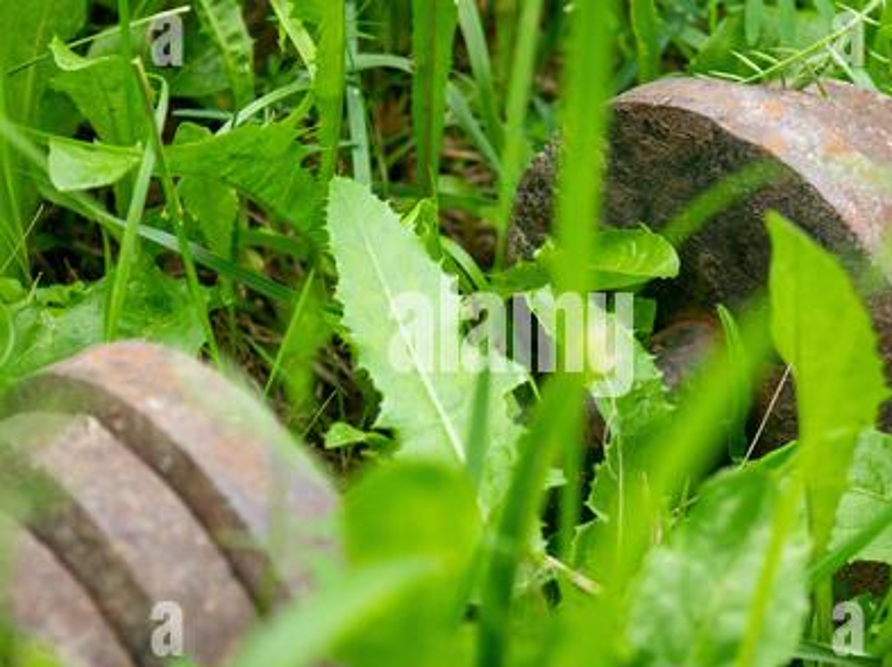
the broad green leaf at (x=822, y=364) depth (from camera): 0.78 m
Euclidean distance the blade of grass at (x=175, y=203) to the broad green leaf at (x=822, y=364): 0.28 m
